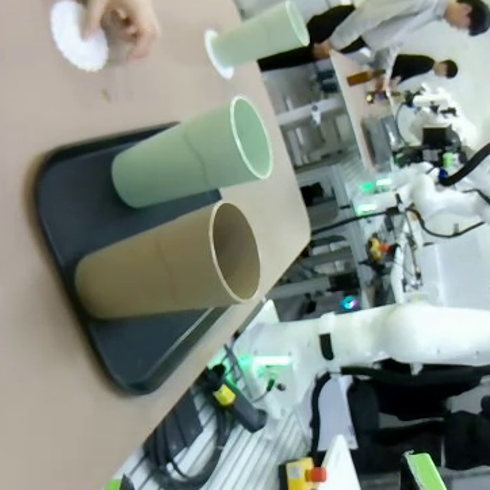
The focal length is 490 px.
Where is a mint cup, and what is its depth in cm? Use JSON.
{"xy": [219, 149], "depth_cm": 42.3}
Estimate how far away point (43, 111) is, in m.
0.404
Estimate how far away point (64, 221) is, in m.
0.415
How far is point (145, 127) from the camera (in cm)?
53.9
